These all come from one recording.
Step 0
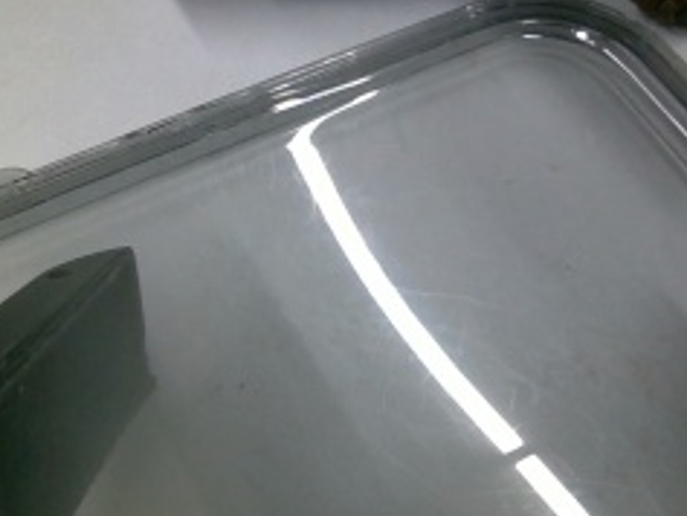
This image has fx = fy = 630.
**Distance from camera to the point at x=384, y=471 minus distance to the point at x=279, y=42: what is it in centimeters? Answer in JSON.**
{"value_cm": -4.0}

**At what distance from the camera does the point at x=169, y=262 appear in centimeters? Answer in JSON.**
{"value_cm": 11.6}

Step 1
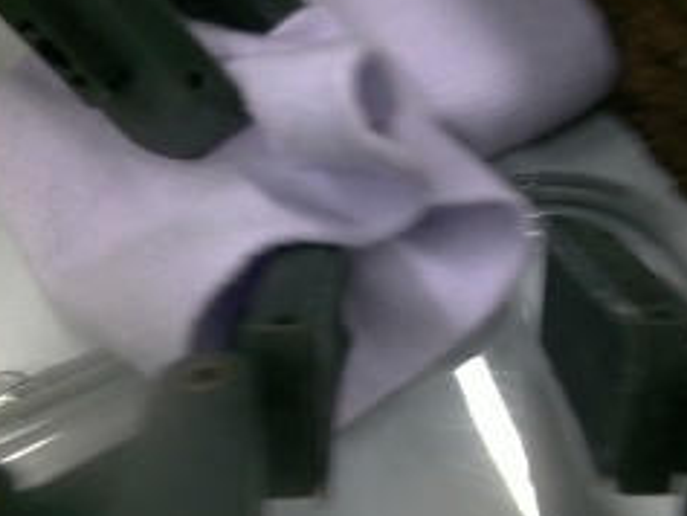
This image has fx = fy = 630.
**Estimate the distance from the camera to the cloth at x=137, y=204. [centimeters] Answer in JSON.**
{"value_cm": 11.1}

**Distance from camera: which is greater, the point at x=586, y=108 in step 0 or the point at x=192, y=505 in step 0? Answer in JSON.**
{"value": "point at x=586, y=108 in step 0"}

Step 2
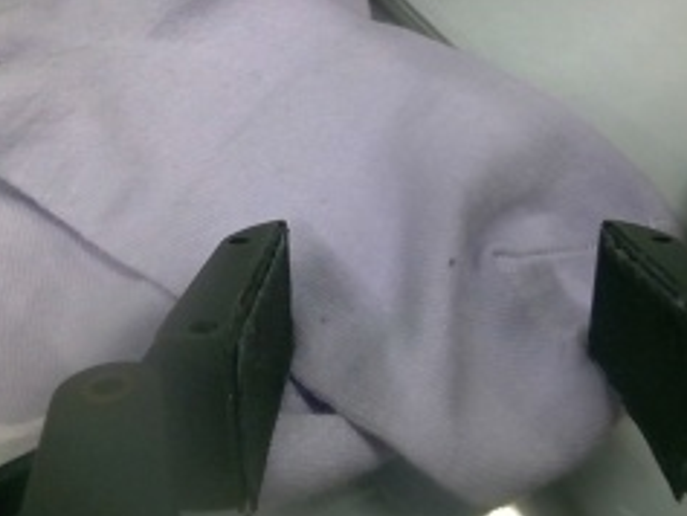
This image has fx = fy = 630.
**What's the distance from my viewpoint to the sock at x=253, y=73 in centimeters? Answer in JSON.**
{"value_cm": 13.0}

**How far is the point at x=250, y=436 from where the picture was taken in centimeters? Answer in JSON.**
{"value_cm": 6.9}

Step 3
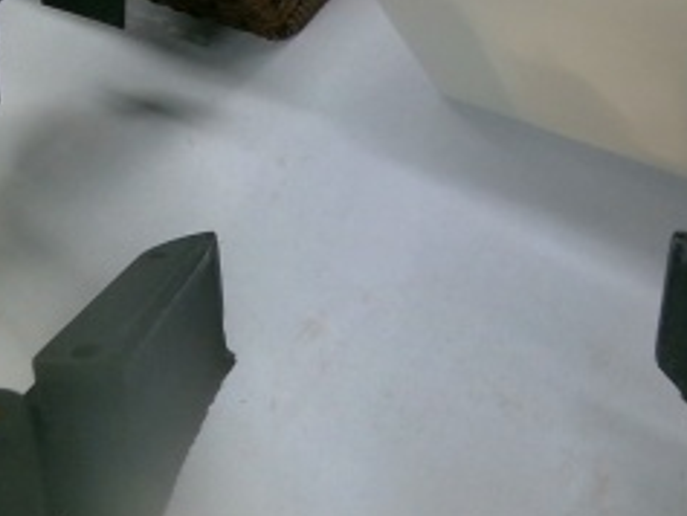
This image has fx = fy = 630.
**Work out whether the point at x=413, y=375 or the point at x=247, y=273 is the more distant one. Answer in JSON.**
{"value": "point at x=247, y=273"}

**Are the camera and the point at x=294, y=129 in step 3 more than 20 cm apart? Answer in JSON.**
{"value": true}

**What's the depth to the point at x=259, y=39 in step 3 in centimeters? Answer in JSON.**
{"value_cm": 30.9}

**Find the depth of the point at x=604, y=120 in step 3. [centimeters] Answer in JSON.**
{"value_cm": 16.2}

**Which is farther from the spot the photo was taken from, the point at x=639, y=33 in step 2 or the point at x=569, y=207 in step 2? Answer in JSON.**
{"value": "point at x=639, y=33 in step 2"}

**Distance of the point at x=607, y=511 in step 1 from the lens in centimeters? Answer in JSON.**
{"value_cm": 10.0}

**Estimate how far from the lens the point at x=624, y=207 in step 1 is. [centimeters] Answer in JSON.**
{"value_cm": 12.2}

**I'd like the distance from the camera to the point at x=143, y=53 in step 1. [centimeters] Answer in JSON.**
{"value_cm": 9.5}

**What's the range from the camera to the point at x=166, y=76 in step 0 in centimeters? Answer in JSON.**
{"value_cm": 13.6}

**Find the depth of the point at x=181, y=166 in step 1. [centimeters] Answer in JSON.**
{"value_cm": 11.0}

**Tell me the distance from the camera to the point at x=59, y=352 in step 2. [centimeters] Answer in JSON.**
{"value_cm": 10.2}

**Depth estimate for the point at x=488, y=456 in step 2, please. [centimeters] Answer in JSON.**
{"value_cm": 8.5}

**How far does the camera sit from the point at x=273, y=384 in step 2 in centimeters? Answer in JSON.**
{"value_cm": 8.0}

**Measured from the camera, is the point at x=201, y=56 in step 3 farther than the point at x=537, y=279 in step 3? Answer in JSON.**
{"value": true}

